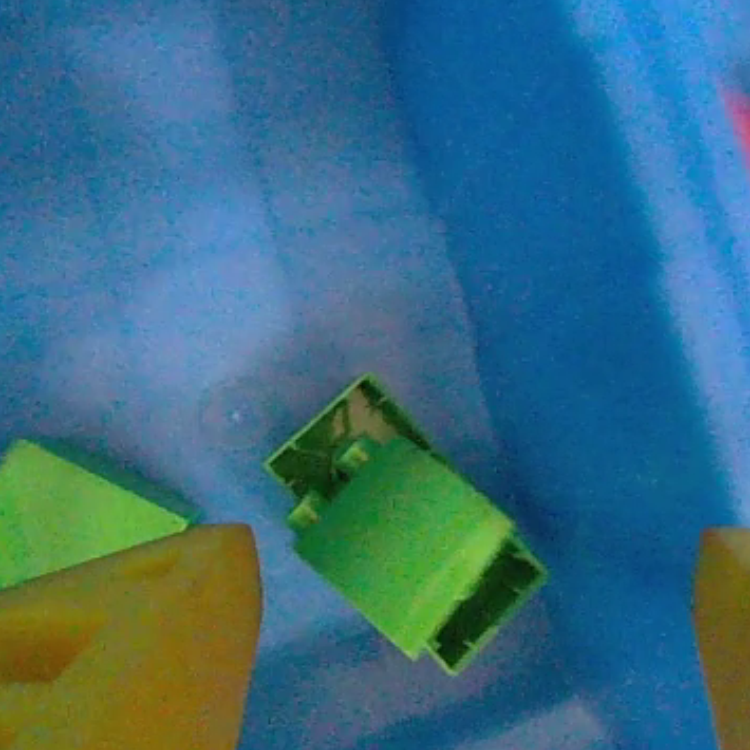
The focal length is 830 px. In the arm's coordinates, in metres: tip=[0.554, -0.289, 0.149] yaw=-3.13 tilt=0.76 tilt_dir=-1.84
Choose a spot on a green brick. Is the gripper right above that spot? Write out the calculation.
Green brick: at (404, 539)
Going straight down, the gripper lands at: (383, 534)
Error right in the picture ≈ 0.004 m
Error up in the picture ≈ -0.001 m
Picture right, in the arm's axes = (cos(yaw), sin(yaw)) = (cos(-3.13), sin(-3.13)) = (-1.000, -0.012)
Picture up, in the arm's axes = (-sin(yaw), cos(yaw)) = (0.012, -1.000)
Move = error right × picture right + error up × picture up = 0.004 × (-1.000, -0.012) + (-0.001) × (0.012, -1.000) = (-0.004, 0.001) m
New position = tip + move = (0.554, -0.289) + (-0.004, 0.001) = (0.550, -0.288) m
Length of the move = √((-0.004)² + 0.001²) = 0.004 m
Lined up (within 0.02 m)? 0.004 < 0.02, so yes
